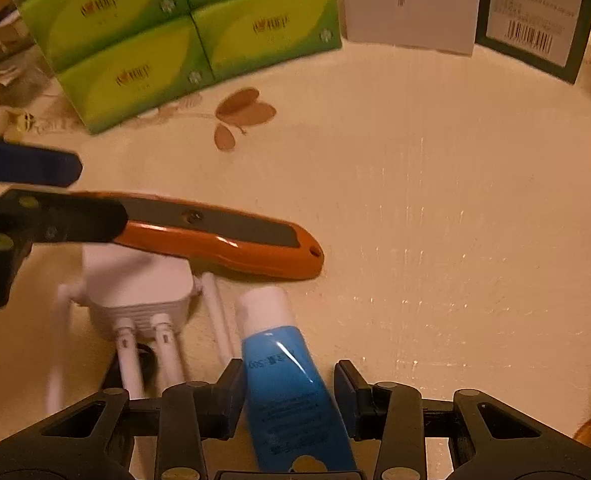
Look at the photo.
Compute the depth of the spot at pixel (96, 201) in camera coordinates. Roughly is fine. 13 cm
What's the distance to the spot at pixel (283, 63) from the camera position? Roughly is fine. 35 cm
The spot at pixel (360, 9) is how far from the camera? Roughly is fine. 32 cm
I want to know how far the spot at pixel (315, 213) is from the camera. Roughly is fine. 23 cm
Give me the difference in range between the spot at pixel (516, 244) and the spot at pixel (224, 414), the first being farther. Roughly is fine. 11 cm
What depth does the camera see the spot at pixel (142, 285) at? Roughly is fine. 17 cm
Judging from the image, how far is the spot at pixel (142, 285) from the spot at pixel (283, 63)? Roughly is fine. 27 cm
